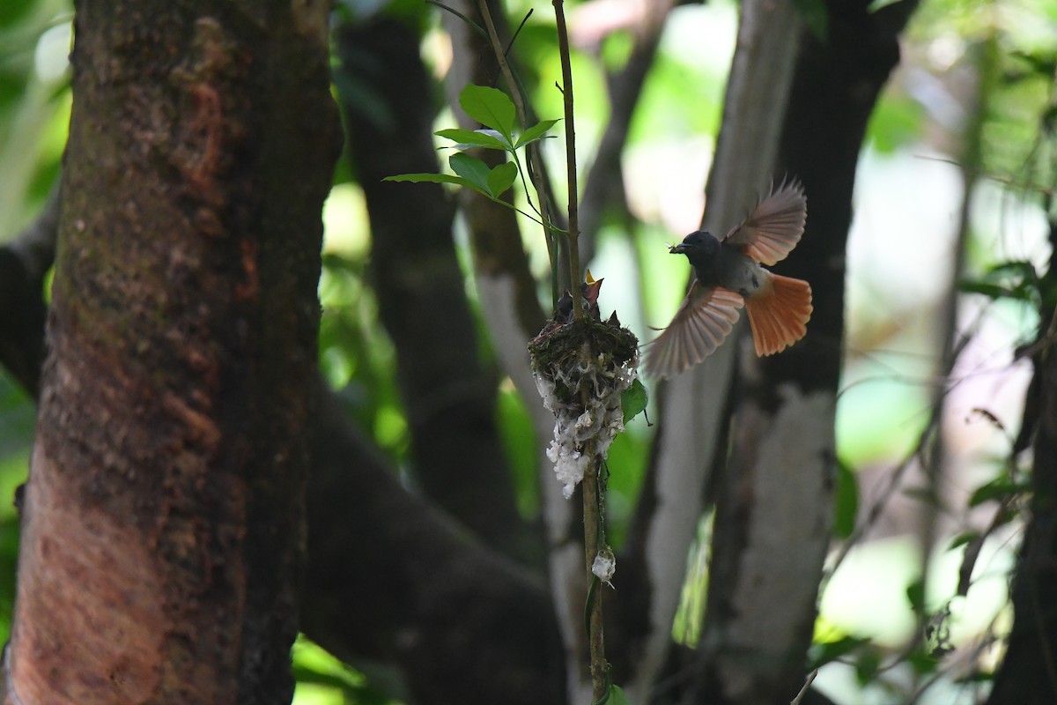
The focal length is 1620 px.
Along whichever side is longest, how long is the mossy nest material?
Answer: 0.127 m
Estimate depth: the green leaf near [439, 180].
Answer: 1.131 m
Give the true size of the green leaf near [439, 180] along its longest axis.
Answer: 0.072 m
What's the depth of the rufous-winged bird near [739, 286] in this frame?
Answer: 1.224 m
